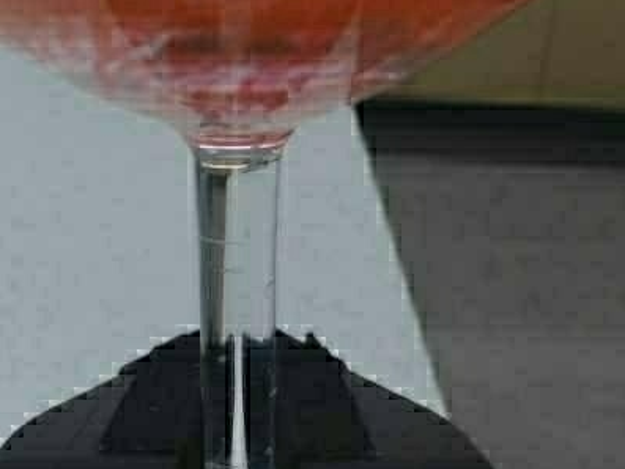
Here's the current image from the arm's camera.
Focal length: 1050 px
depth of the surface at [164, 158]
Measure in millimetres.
Approximately 435 mm.
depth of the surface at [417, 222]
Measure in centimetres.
About 258.1 cm from the camera.
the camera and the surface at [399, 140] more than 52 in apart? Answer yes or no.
yes
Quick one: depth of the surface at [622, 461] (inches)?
Maybe 66.6 in.
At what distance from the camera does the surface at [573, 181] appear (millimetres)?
I'd say 2902 mm.
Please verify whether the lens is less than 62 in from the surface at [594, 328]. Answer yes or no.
no
